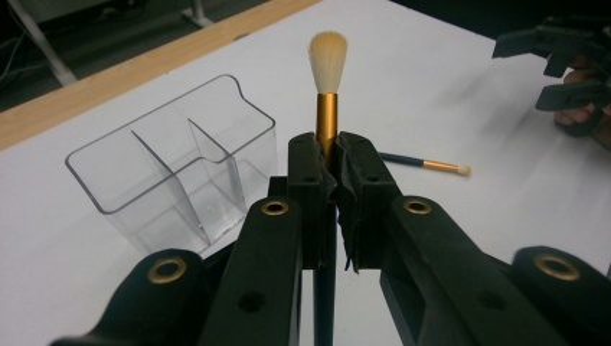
<question>Work out how far point column 0, row 107 is from the camera's viewpoint. Reply in plain English.</question>
<answer>That's 132.4 centimetres.</answer>
<question>At what distance from the camera does the makeup brush at pixel column 327, row 87 appear? Reply in plain English.</question>
<answer>Depth: 11.3 centimetres.</answer>
<question>How far away from the viewer does point column 412, row 43 sit? Reply in plain English.</question>
<answer>It's about 47.5 centimetres away.</answer>
<question>Find the distance between point column 203, row 77 and the camera. Reply in plain English.</question>
<answer>It's about 41.5 centimetres away.</answer>
<question>Now determine: point column 559, row 205 or point column 131, row 167, which is farther from the camera? Reply in plain English.</question>
<answer>Point column 559, row 205 sits farther back.</answer>
<question>For the log: distance between the makeup brush at pixel column 327, row 87 and point column 412, row 43? Reply in plain English.</question>
<answer>Somewhere around 42.8 centimetres.</answer>
